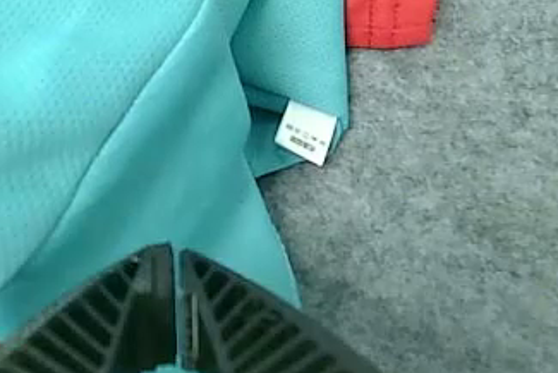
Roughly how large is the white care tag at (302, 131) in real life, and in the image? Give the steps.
True size ~ 1.3 cm
Opposite edges: (281, 124), (329, 141)
Size in pixels = sqrt((329 - 281)**2 + (141 - 124)**2) = 51 px
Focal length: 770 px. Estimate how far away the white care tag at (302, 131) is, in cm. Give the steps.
Distance = focal length * true size / size in pixels = 770 * 1.3 / 51 = 19.6 cm
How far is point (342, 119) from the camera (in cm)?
20.2
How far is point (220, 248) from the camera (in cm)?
16.3
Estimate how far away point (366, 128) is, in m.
0.211
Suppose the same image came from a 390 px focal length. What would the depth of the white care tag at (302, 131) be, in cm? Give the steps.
Distance = focal length * true size / size in pixels = 390 * 1.3 / 51 = 9.9 cm
